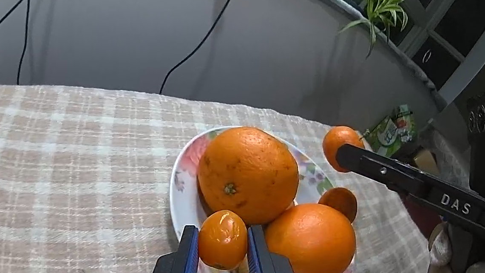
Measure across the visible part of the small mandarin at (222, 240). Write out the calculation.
Real size ≈ 2.9 cm
Edge pixels: (222, 210), (222, 270)
Size in the image = 270 − 210 = 60 px
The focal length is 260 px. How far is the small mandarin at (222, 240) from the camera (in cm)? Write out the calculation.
Depth = focal length × real size / size in the image = 260 × 2.9 / 60 = 12.6 cm
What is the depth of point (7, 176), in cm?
14.7
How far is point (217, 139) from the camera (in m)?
0.18
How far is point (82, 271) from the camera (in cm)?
14.1
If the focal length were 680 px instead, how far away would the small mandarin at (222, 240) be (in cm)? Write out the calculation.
Depth = focal length × real size / size in the image = 680 × 2.9 / 60 = 32.9 cm
